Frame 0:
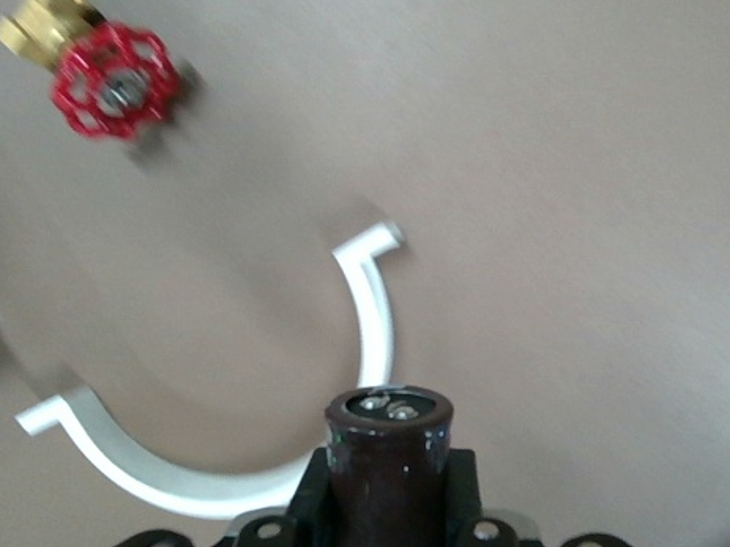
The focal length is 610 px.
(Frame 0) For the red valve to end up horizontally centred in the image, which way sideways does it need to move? Right.
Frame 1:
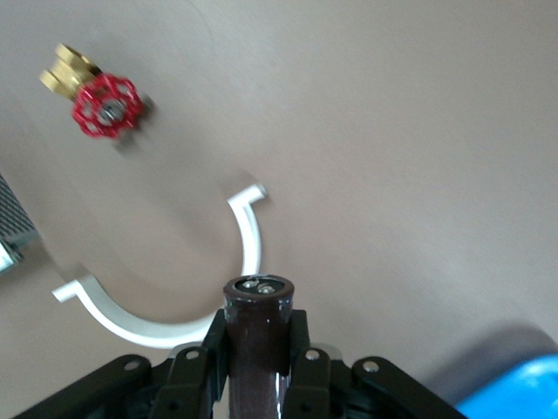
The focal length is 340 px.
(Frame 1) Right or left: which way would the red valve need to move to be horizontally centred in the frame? Right.
